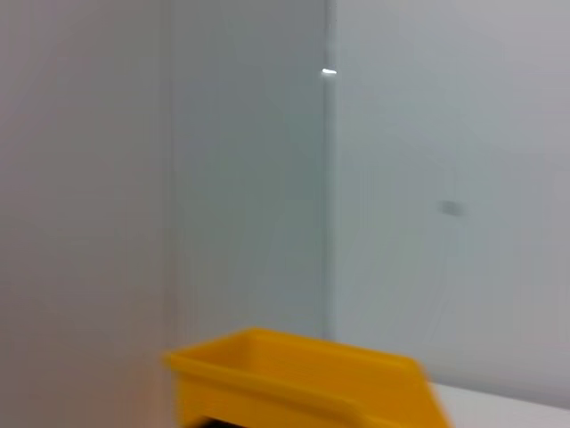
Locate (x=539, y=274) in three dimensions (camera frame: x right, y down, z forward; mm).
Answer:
(376, 83, 792)

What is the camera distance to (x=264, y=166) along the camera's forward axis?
0.77 metres

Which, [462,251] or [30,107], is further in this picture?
[462,251]

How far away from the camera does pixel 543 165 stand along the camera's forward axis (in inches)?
31.00

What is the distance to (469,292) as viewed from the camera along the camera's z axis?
0.83m

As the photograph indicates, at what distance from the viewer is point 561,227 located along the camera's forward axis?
0.78 m

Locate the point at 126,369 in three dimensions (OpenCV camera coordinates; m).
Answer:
(-0.150, 0.151, 0.539)

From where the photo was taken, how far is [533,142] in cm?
79.2

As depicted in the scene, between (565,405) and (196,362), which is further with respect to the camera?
(565,405)

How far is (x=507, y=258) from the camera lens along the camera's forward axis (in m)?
0.81

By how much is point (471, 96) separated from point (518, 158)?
0.12 meters

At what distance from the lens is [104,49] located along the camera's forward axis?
51.2 cm

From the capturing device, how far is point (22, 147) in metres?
0.44

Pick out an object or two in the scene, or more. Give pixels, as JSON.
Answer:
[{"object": "bright-yellow plastic bin", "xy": [303, 379]}]

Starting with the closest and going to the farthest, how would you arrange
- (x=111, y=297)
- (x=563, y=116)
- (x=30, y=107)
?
(x=30, y=107) < (x=111, y=297) < (x=563, y=116)

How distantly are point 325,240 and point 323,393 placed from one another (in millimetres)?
558

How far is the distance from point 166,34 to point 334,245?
0.48 meters

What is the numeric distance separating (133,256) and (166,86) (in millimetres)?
186
